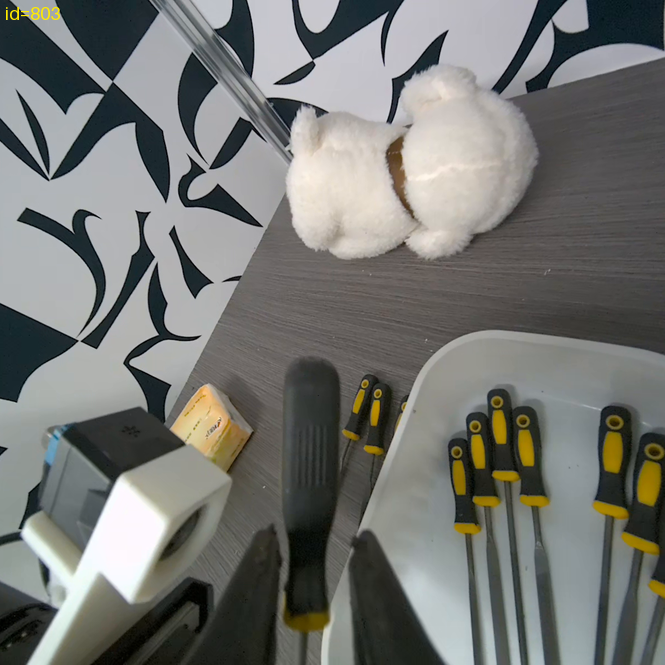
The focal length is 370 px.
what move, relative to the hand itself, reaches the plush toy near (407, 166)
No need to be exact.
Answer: 3 inches right, 3 inches up and 12 inches forward
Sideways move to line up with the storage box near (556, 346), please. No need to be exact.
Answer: 6 inches right
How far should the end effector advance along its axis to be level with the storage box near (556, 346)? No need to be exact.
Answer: 5 inches
